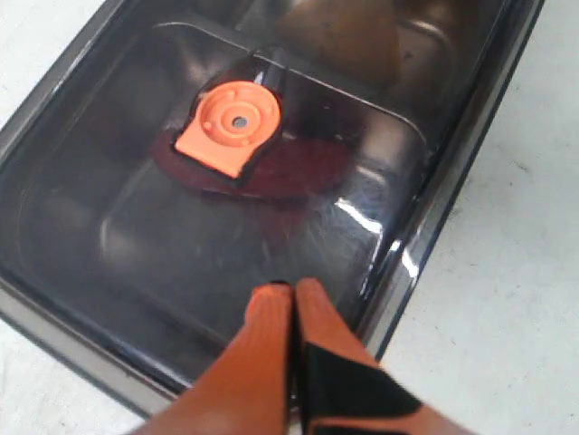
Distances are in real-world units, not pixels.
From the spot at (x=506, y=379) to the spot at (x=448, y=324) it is 3.0cm.
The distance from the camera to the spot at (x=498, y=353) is 19.0cm.
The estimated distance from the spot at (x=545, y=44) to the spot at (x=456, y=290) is 13.8cm.
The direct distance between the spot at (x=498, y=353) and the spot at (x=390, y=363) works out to 4.5cm.
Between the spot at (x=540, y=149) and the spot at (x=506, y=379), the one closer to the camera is the spot at (x=506, y=379).
